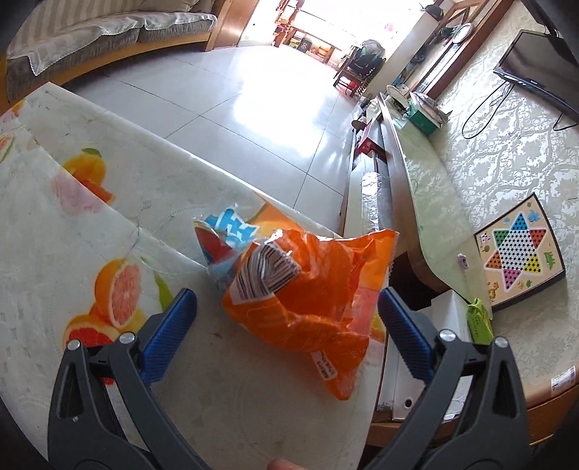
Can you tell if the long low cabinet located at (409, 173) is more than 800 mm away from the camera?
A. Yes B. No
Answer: B
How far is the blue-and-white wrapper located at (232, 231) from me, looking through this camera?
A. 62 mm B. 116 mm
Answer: B
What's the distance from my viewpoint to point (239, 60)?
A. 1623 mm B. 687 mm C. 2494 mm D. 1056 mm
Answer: A
